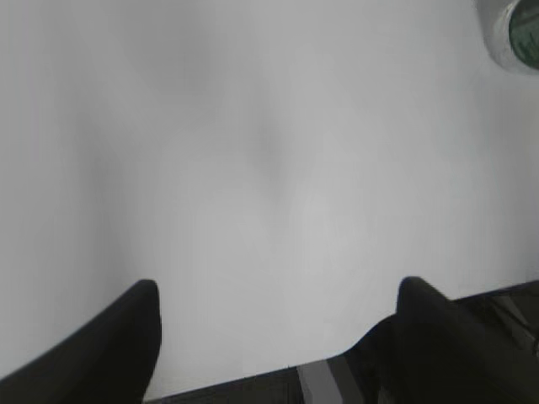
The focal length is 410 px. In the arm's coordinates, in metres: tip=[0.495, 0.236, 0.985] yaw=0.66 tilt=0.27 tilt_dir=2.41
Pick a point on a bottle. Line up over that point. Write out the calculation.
Bottle: pixel (514, 34)
Spot straight below the gripper: (287, 202)
Error right in the picture ≈ 0.161 m
Error up in the picture ≈ 0.128 m
Picture right, in the arm's axes = (cos(yaw), sin(yaw)) = (cos(0.66), sin(0.66)) = (0.790, 0.613)
Picture up, in the arm's axes = (-sin(yaw), cos(yaw)) = (-0.613, 0.790)
Move = error right × picture right + error up × picture up = 0.161 × (0.790, 0.613) + 0.128 × (-0.613, 0.790) = (0.049, 0.200) m
Target = tip + move = (0.495, 0.236) + (0.049, 0.200) = (0.544, 0.436) m
Distance to move = √(0.049² + 0.200²) = 0.206 m
Lined up before the move (within 0.02 m)? 0.206 ≥ 0.02, so no
